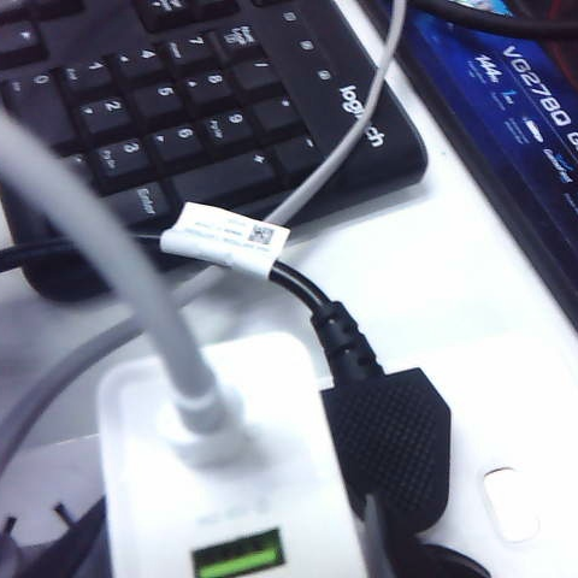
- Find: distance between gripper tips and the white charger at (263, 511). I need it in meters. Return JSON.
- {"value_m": 0.016}
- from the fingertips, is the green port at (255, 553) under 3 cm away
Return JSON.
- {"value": true}
